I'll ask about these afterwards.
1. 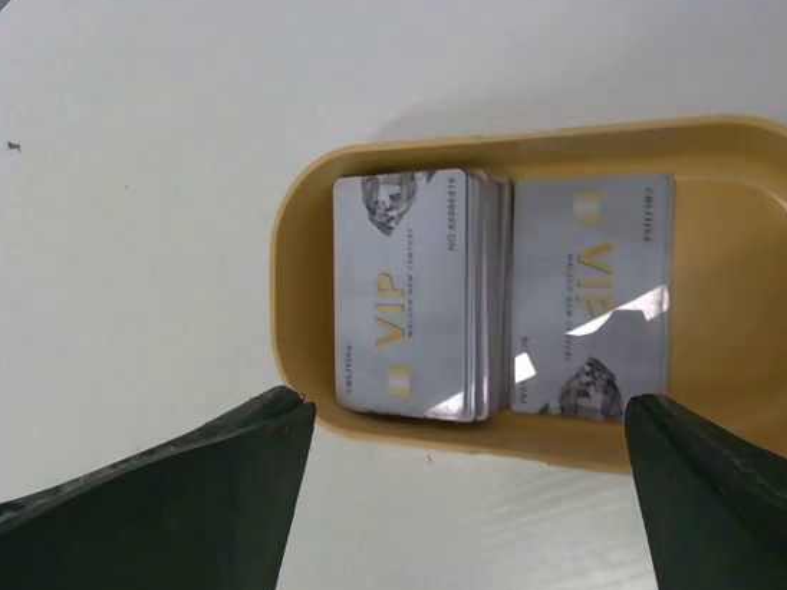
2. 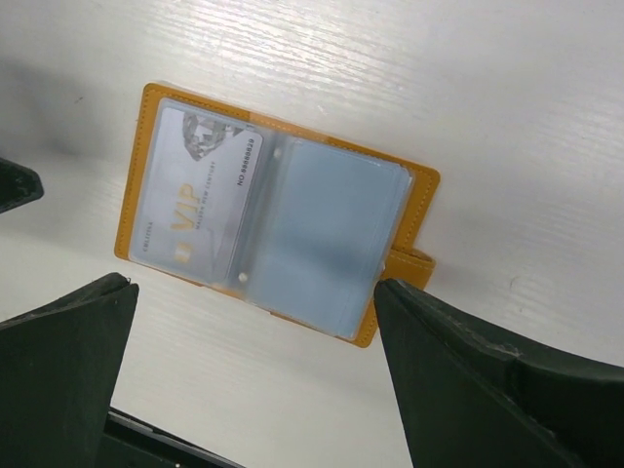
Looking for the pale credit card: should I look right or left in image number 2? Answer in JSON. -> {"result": "left"}
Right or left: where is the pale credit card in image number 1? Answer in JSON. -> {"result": "right"}
